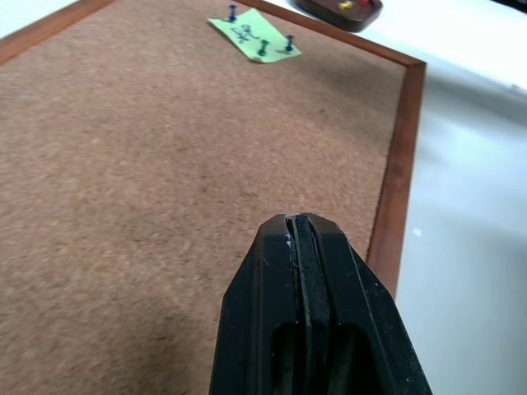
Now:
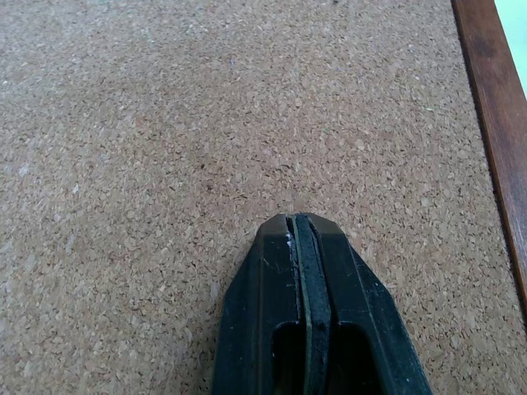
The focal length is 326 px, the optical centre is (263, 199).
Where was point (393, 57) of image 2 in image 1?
[343, 155]
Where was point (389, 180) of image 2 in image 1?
hidden
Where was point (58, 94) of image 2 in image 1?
[129, 102]
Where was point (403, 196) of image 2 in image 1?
hidden
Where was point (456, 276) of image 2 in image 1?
hidden
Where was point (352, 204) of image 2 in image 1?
hidden
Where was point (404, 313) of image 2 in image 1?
hidden
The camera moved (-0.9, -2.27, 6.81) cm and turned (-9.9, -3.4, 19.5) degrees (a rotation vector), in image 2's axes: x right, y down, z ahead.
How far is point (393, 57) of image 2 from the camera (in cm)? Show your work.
Same point in image 1: (343, 155)
Lens distortion: small
Corrected for the turn = (343, 155) rotated by (9.9, 3.4, -19.5) degrees = (337, 66)
Parallax in x = 337 - 393 = -56 px
Pixels from centre = 337 - 263 = 74 px
Depth = (focal length * move right - pixels from centre * move ahead) / parallax = (326 * (-0.9) - 74 * 6.81) / (-56) = (-293.4 - 503.94) / (-56) = -797.34 / (-56) = 14.2 cm
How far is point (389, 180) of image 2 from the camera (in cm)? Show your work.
Same point in image 1: hidden, so can't triangulate
Estimated depth ~ 11.4 cm
